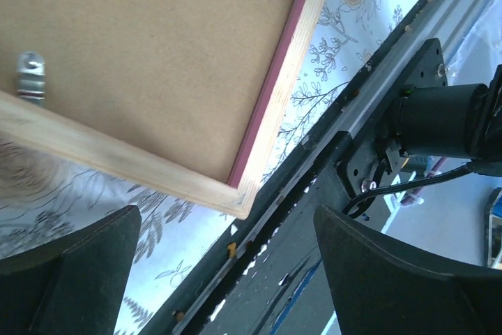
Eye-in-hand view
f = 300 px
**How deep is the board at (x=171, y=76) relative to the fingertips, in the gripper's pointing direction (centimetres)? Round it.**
6 centimetres.

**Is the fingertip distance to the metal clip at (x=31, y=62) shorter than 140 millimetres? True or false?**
True.

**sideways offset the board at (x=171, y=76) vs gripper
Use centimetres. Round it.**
Left by 3 centimetres.

